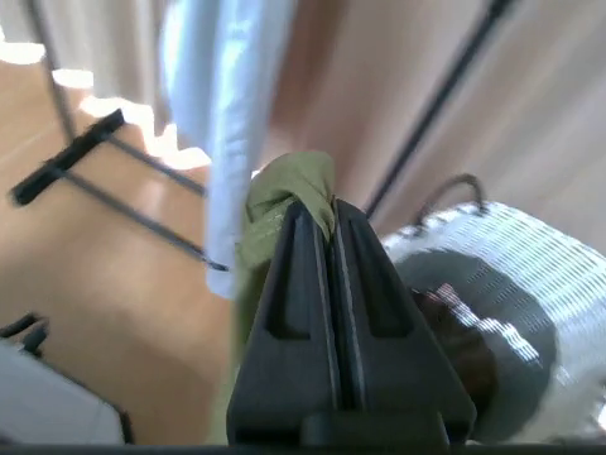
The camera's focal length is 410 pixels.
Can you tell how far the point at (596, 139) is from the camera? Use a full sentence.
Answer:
In this image, the depth of the point at (596, 139) is roughly 0.592 m.
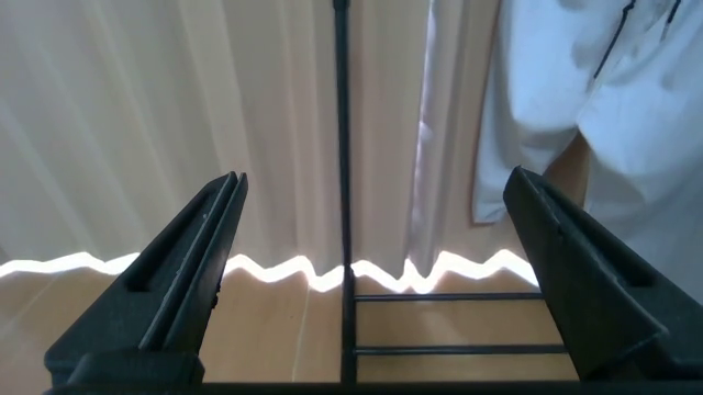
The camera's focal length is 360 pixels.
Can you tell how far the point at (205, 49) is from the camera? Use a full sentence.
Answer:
In this image, the depth of the point at (205, 49) is roughly 0.737 m.
